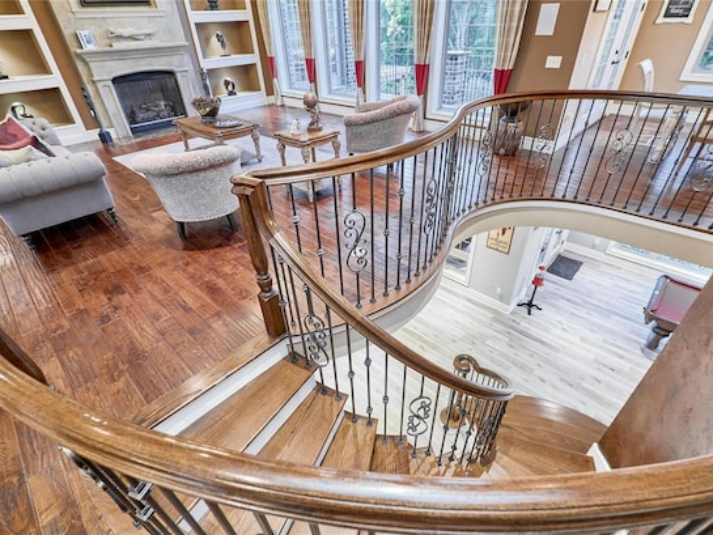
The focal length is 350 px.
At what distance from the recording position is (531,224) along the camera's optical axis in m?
3.73

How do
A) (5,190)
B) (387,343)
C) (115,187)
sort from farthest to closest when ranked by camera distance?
1. (115,187)
2. (5,190)
3. (387,343)

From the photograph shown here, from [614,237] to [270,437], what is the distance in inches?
143

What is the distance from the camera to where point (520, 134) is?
14.3ft

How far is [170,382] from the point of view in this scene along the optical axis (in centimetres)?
182

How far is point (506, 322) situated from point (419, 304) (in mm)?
4263

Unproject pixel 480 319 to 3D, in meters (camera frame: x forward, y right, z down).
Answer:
(6.19, 2.24, 0.94)

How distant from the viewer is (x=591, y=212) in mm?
3423

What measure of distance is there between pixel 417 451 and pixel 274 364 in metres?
1.35

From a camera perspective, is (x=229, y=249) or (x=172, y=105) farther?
(x=172, y=105)

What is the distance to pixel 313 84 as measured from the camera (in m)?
7.05

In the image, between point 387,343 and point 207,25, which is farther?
point 207,25

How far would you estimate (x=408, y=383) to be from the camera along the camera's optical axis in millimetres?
4957

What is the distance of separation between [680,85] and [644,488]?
7564mm

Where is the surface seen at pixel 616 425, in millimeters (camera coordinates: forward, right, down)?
(2194, 1673, 1015)

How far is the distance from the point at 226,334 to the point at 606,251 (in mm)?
8567

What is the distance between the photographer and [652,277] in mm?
7184

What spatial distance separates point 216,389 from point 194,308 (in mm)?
726

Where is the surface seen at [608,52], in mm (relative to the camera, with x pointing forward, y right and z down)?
(4732, 3499, -2969)

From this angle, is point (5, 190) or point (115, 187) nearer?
point (5, 190)

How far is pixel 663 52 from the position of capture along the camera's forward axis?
17.7ft

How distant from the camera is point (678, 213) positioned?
3125 mm

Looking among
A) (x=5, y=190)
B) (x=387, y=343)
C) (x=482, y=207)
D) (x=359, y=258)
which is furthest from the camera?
(x=482, y=207)
